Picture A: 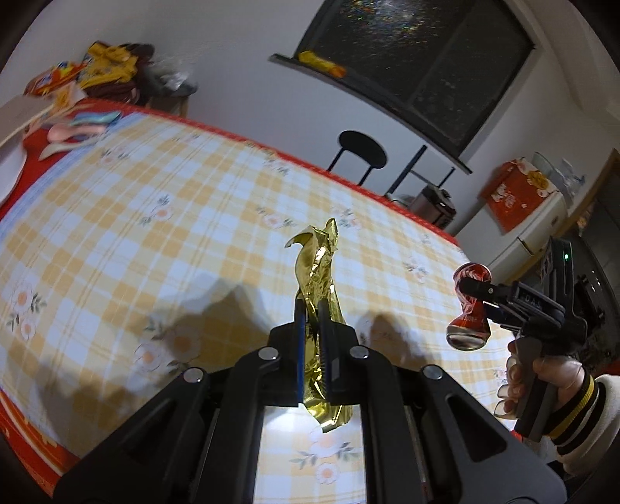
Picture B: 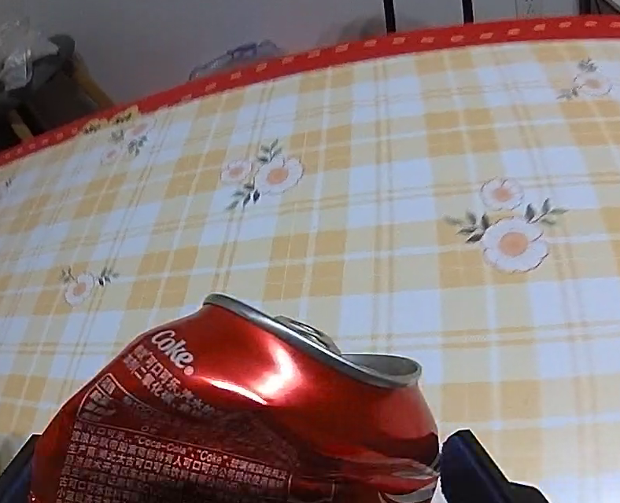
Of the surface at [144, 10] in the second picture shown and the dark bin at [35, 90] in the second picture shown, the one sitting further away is the surface at [144, 10] in the second picture shown.
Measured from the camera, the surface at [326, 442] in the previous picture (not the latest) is 183 millimeters away.
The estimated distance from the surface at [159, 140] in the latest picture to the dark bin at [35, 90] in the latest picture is 754 millimeters.
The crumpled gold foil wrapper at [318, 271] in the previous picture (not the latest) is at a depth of 132 millimeters.
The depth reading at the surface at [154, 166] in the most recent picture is 419 millimeters.
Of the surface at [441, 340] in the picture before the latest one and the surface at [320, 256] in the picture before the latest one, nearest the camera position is the surface at [320, 256] in the picture before the latest one.
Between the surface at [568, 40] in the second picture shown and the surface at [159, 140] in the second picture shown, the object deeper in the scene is the surface at [159, 140] in the second picture shown.
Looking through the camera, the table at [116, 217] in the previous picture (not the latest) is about 235 millimeters away.
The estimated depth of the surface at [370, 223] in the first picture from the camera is 507 millimeters.
